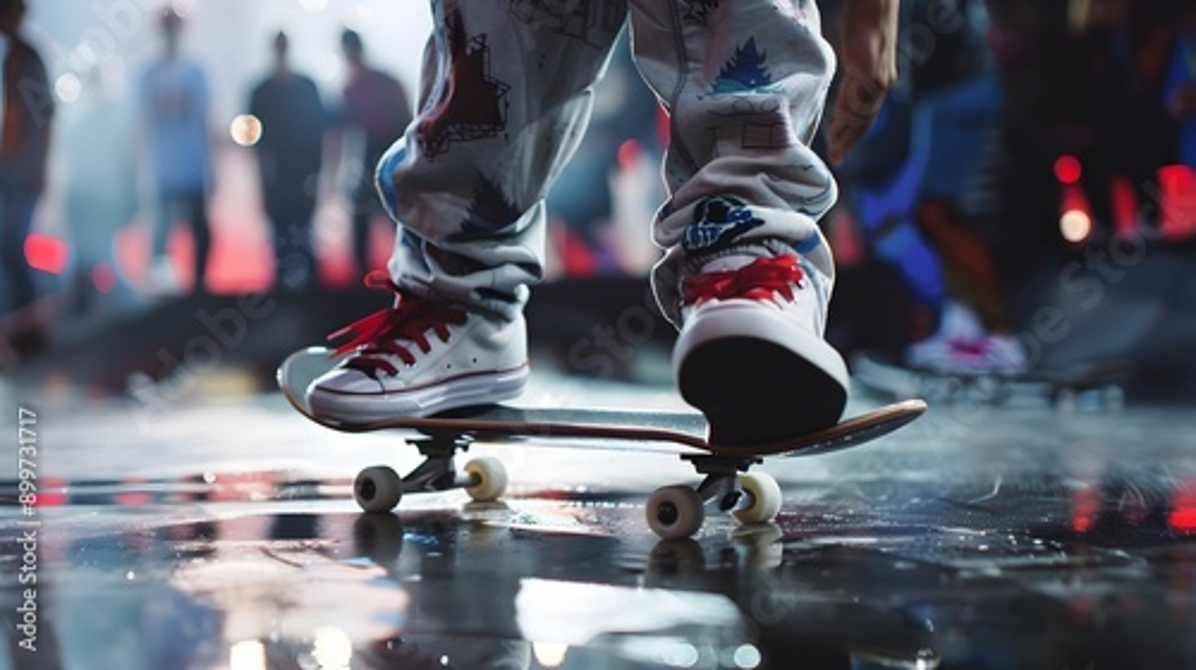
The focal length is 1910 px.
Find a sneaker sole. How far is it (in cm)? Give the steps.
Position in the image: (417, 398)
Edges: (312, 412), (525, 384)
Size in pixels = sqrt((525 - 312)**2 + (412 - 384)**2) = 215 px
Actual size ~ 26.0 cm
Depth = focal length * actual size / size in pixels = 1910 * 26.0 / 215 = 231.0 cm
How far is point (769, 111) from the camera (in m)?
2.068
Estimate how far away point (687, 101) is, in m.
2.116
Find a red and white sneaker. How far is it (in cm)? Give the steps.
Position in the image: (419, 362)
Edges: (309, 386), (525, 343)
Size in pixels = sqrt((525 - 309)**2 + (386 - 343)**2) = 220 px
Actual size ~ 26.9 cm
Depth = focal length * actual size / size in pixels = 1910 * 26.9 / 220 = 233.5 cm
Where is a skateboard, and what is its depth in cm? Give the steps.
Position in the image: (589, 434)
Edges: (288, 400), (919, 415)
Size in pixels = sqrt((919 - 288)**2 + (415 - 400)**2) = 631 px
Actual size ~ 74.9 cm
Depth = focal length * actual size / size in pixels = 1910 * 74.9 / 631 = 226.7 cm
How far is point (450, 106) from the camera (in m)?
2.341
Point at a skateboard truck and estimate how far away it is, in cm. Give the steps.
Position in the image: (431, 474)
Edges: (355, 486), (501, 465)
Size in pixels = sqrt((501 - 355)**2 + (486 - 465)**2) = 148 px
Actual size ~ 18.7 cm
Depth = focal length * actual size / size in pixels = 1910 * 18.7 / 148 = 241.3 cm
